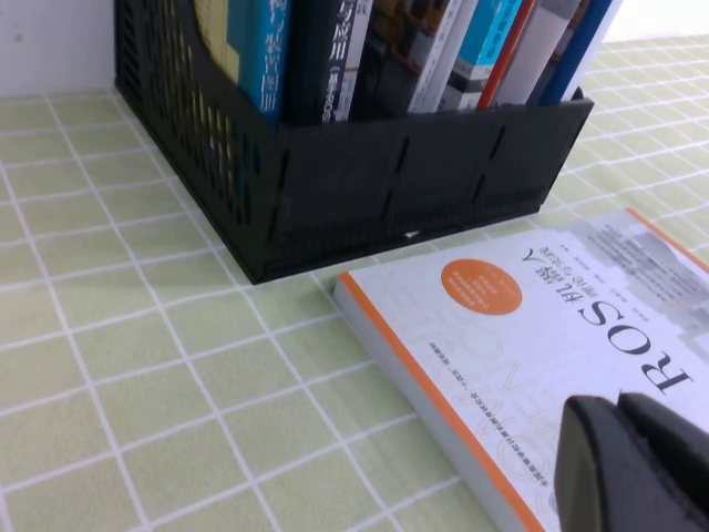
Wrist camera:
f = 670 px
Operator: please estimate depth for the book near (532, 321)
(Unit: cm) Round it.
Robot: 41 centimetres
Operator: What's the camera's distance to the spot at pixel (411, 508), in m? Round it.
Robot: 0.31 metres
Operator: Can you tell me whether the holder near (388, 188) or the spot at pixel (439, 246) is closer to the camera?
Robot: the holder near (388, 188)
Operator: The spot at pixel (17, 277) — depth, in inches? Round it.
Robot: 15 inches
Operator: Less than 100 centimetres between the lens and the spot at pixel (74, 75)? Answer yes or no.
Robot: yes
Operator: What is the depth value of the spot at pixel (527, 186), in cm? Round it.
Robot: 51 centimetres
